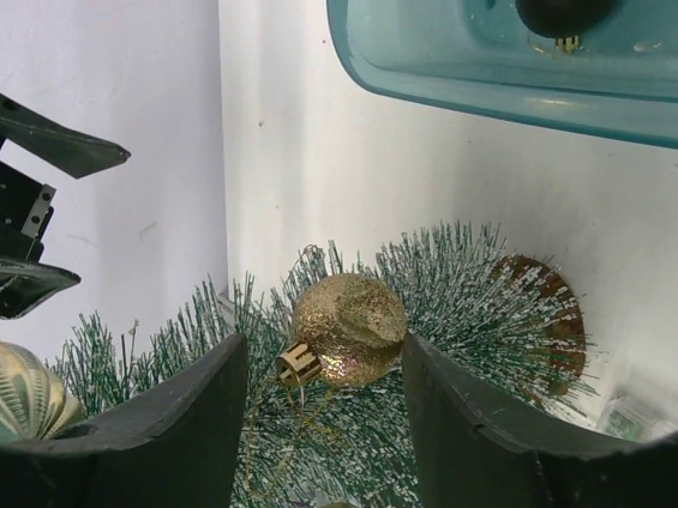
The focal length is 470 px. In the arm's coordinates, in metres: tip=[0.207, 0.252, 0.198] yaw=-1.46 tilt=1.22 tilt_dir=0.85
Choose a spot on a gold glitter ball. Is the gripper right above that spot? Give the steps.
Gold glitter ball: pixel (351, 320)
Spot straight below the gripper: (324, 343)
Offset right in the picture ≈ 0.007 m
Offset up in the picture ≈ 0.007 m
Picture right, in the arm's axes = (cos(yaw), sin(yaw)) = (cos(-1.46), sin(-1.46)) = (0.111, -0.994)
Picture up, in the arm's axes = (-sin(yaw), cos(yaw)) = (0.994, 0.111)
Move = offset right × picture right + offset up × picture up = 0.007 × (0.111, -0.994) + 0.007 × (0.994, 0.111) = (0.008, -0.006) m
Target = tip + move = (0.207, 0.252) + (0.008, -0.006) = (0.215, 0.246) m
Distance to move = √(0.008² + (-0.006)²) = 0.010 m
Lined up (within 0.02 m)? 0.010 < 0.02, so yes
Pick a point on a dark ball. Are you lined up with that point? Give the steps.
Dark ball: pixel (551, 18)
Spot straight below the gripper: (324, 343)
Offset right in the picture ≈ -0.025 m (measured parallel to the ground, though from here the point appears right of the landing spot)
Offset up in the picture ≈ 0.135 m
Picture right, in the arm's axes = (cos(yaw), sin(yaw)) = (cos(-1.46), sin(-1.46)) = (0.111, -0.994)
Picture up, in the arm's axes = (-sin(yaw), cos(yaw)) = (0.994, 0.111)
Move = offset right × picture right + offset up × picture up = -0.025 × (0.111, -0.994) + 0.135 × (0.994, 0.111) = (0.131, 0.040) m
Target = tip + move = (0.207, 0.252) + (0.131, 0.040) = (0.338, 0.292) m
Distance to move = √(0.131² + 0.040²) = 0.137 m
Lined up (within 0.02 m)? 0.137 ≥ 0.02, so no
